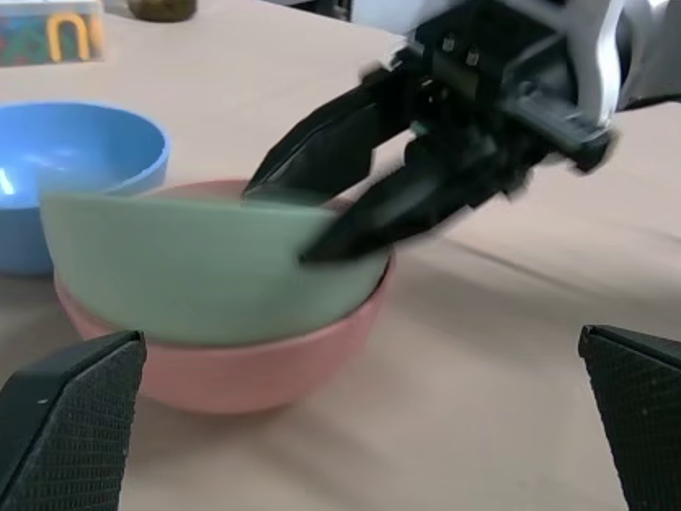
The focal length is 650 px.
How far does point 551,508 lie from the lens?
239mm

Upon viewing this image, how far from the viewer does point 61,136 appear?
38.7cm

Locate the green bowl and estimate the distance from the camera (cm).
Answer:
[198, 258], 19.5 cm

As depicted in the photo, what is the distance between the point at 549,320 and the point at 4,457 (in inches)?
12.35

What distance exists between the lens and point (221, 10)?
2.780 feet

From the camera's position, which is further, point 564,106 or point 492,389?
point 492,389

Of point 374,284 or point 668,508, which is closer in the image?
point 668,508

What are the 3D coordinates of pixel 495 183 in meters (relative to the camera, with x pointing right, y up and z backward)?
(0.051, 0.023, -0.216)

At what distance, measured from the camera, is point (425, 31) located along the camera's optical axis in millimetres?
230

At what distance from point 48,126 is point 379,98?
0.784 ft

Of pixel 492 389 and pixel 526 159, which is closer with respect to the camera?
pixel 526 159

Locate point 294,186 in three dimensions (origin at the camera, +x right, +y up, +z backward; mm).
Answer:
(-17, 25, -240)

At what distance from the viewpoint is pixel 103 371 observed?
83 mm

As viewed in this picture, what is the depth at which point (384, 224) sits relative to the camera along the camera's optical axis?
0.198 metres

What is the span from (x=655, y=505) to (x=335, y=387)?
20.2cm

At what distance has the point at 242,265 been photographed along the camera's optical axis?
0.198 meters

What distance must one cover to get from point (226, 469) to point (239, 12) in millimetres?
742

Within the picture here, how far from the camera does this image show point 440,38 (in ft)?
0.737

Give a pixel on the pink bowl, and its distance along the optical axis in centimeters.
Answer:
(224, 364), 21.5 centimeters
